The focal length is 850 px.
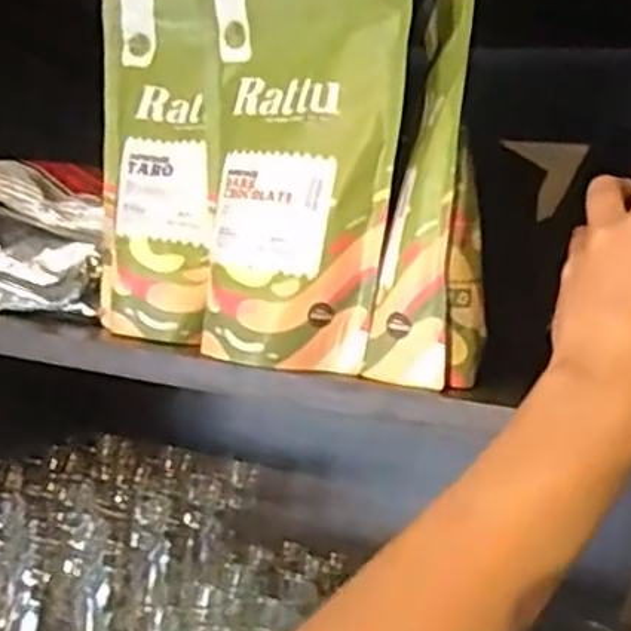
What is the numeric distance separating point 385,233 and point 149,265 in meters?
0.166

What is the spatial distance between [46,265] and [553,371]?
0.389 metres

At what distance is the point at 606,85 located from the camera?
63.6 cm

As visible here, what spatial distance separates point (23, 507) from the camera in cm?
66.6

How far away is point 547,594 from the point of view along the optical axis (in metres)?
0.326

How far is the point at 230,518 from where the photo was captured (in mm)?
789

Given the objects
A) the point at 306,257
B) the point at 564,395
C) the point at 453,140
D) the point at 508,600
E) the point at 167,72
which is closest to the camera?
the point at 508,600

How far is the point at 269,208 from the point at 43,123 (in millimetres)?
295

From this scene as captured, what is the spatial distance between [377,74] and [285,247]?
10.6 cm

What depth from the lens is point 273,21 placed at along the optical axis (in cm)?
50.5

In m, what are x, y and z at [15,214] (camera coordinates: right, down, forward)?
(-0.223, -0.076, 0.651)

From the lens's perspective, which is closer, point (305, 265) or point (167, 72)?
point (305, 265)

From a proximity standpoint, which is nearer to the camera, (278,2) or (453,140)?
(453,140)

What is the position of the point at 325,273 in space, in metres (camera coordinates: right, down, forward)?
(0.006, -0.023, 0.467)

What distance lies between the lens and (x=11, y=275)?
62.1cm

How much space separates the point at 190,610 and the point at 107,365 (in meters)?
0.223

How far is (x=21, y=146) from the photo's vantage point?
0.694 m

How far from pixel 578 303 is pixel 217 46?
27.8 centimetres

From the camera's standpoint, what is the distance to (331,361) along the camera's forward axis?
47.9 cm

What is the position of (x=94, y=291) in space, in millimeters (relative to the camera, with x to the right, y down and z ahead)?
(-154, -17, 606)

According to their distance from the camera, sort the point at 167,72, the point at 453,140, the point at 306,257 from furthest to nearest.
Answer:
the point at 167,72, the point at 306,257, the point at 453,140

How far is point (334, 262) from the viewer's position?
0.468 m

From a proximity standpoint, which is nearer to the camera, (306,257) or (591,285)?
(591,285)
